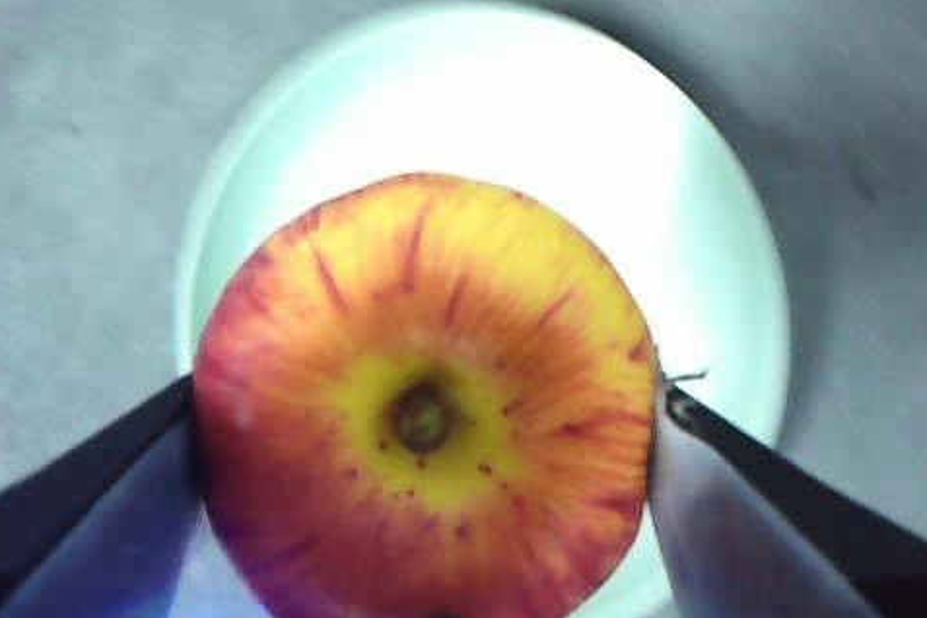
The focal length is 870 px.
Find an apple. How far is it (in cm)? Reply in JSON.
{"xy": [424, 368], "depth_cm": 11.8}
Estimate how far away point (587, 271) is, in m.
0.12
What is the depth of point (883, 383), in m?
0.26
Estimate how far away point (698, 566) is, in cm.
11.6
